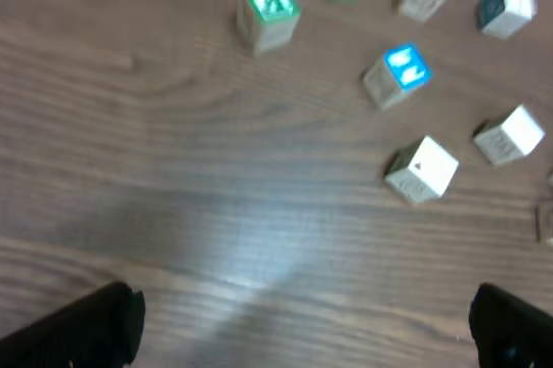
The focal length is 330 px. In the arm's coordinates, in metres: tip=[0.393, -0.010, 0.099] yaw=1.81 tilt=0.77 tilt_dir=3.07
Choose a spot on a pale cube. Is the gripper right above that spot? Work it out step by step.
Pale cube: pixel (423, 169)
Spot straight below the gripper: (238, 289)
Gap right in the picture ≈ 0.112 m
Gap up in the picture ≈ 0.077 m
Picture right, in the arm's axes = (cos(yaw), sin(yaw)) = (cos(1.81), sin(1.81)) = (-0.237, 0.972)
Picture up, in the arm's axes = (-sin(yaw), cos(yaw)) = (-0.972, -0.237)
Move = gap right · picture right + gap up · picture up = 0.112 · (-0.237, 0.972) + 0.077 · (-0.972, -0.237) = (-0.101, 0.091) m
Goal = tip + move = (0.393, -0.010) + (-0.101, 0.091) = (0.292, 0.081) m
Length of the move = √((-0.101)² + 0.091²) = 0.136 m
Lined up (within 0.02 m)? 0.136 ≥ 0.02, so no
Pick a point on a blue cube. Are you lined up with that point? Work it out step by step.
Blue cube: pixel (397, 74)
Spot straight below the gripper: (238, 289)
Gap right in the picture ≈ 0.098 m
Gap up in the picture ≈ 0.145 m
Picture right, in the arm's axes = (cos(yaw), sin(yaw)) = (cos(1.81), sin(1.81)) = (-0.237, 0.972)
Picture up, in the arm's axes = (-sin(yaw), cos(yaw)) = (-0.972, -0.237)
Move = gap right · picture right + gap up · picture up = 0.098 · (-0.237, 0.972) + 0.145 · (-0.972, -0.237) = (-0.164, 0.061) m
Goal = tip + move = (0.393, -0.010) + (-0.164, 0.061) = (0.229, 0.051) m
Length of the move = √((-0.164)² + 0.061²) = 0.175 m
Lined up (within 0.02 m)? 0.175 ≥ 0.02, so no
